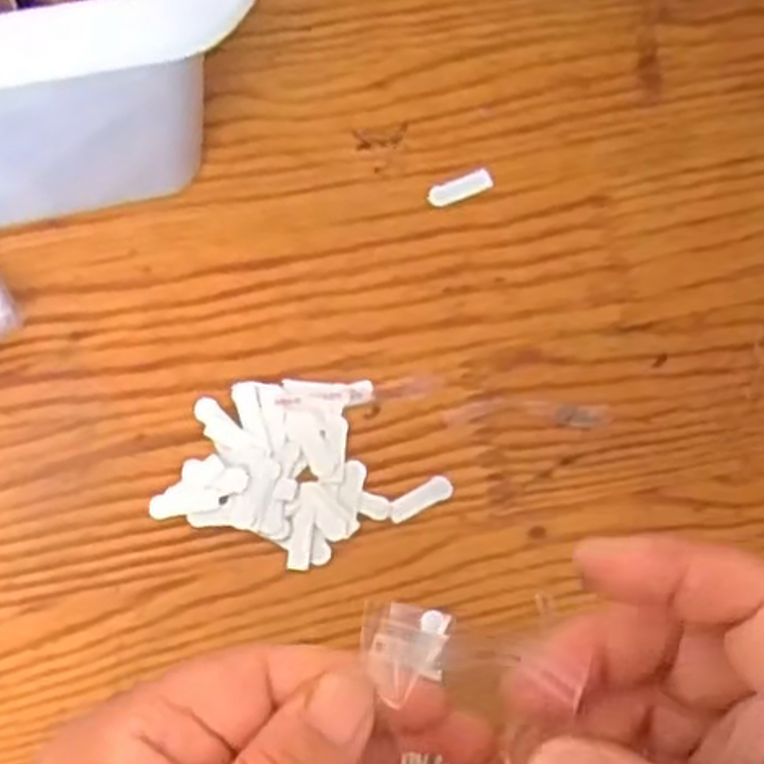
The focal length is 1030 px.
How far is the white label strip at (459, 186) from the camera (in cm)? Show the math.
Opposite edges: (427, 201), (492, 177)
Physical size: about 2.4 cm
Size in pixels = sqrt((492 - 427)^2 + (201 - 177)^2) = 69 px
Depth = focal length * physical size / size in pixels = 1030 * 2.4 / 69 = 35.8 cm
